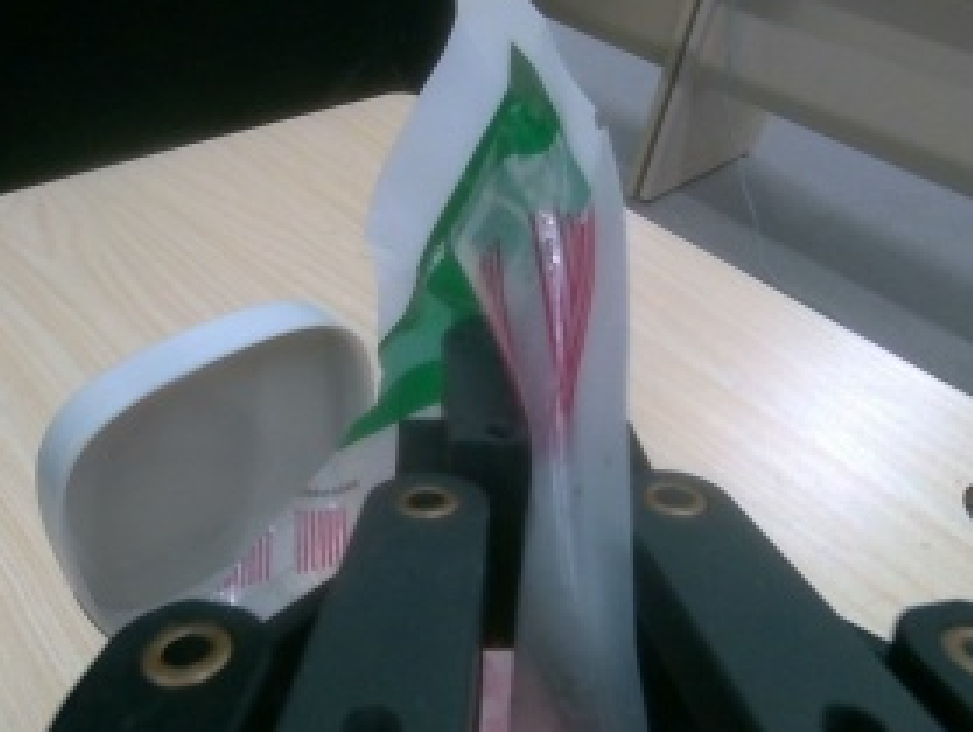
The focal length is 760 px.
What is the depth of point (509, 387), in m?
0.088
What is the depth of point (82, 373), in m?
0.380
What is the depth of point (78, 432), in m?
0.130
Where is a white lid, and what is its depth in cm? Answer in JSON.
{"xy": [190, 443], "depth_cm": 15.0}
